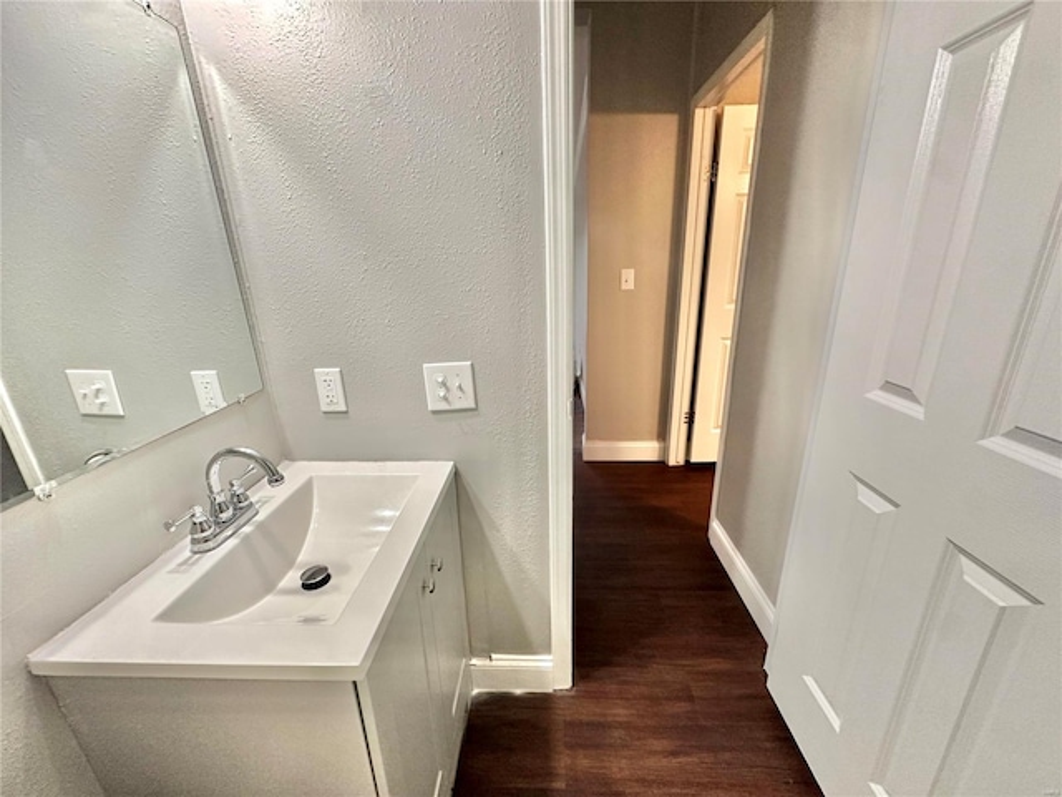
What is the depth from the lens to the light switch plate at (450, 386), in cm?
113.7
